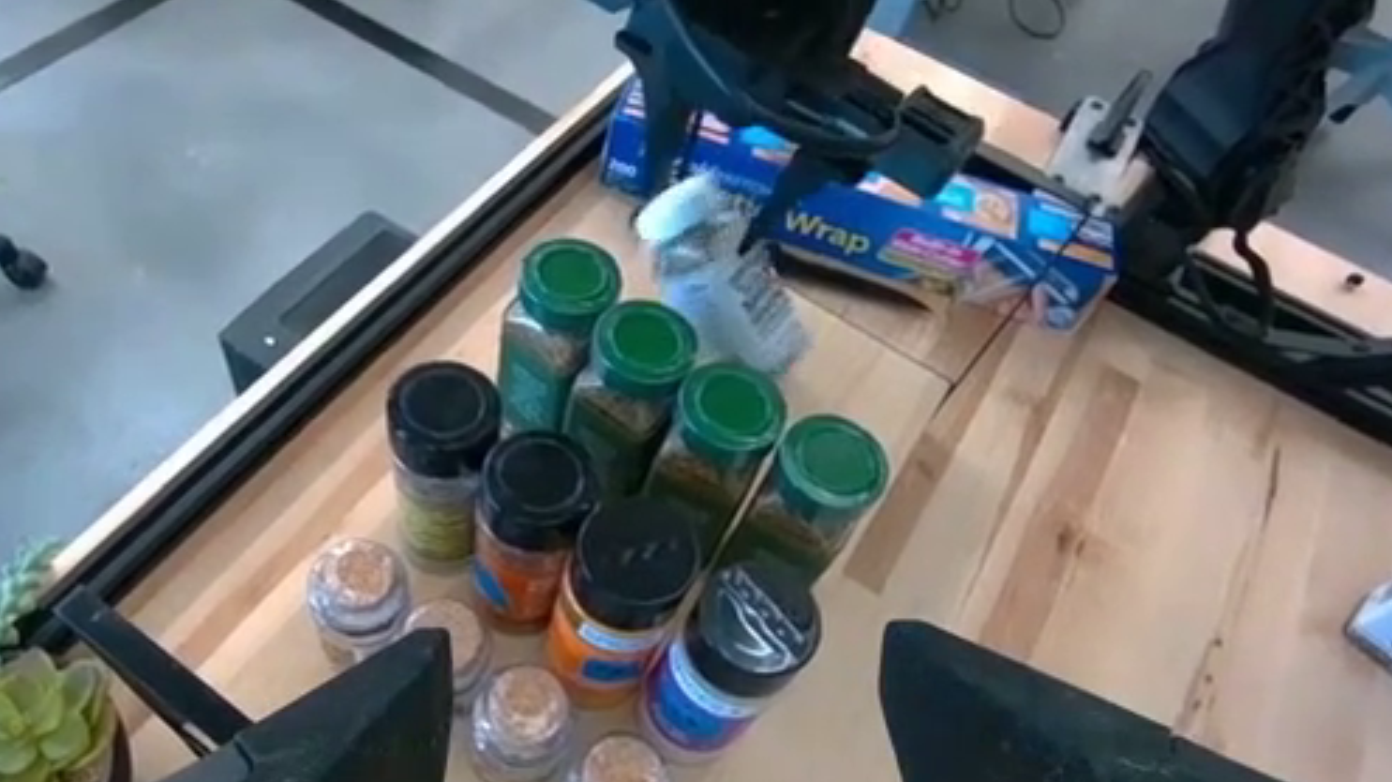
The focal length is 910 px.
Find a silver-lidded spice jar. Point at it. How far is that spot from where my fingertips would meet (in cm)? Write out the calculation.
Where the fingertips would meet: pixel (660, 664), depth: about 11.0 cm
Silver-lidded spice jar: pixel (355, 572), depth: about 35.8 cm
Forward = object depth - fingertip depth = 35.8 - 11.0 = 24.8 cm
Right of the fingertips: about -9.7 cm
Down from the fingertips: about 0.7 cm
Straight-line distance = sqrt(forward^2 + right^2 + down^2) = sqrt(24.8^2 + (-9.7)^2 + 0.7^2) = 26.6 cm
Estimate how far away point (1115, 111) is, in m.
0.739
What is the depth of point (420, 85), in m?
1.919
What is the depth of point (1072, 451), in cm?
57.7
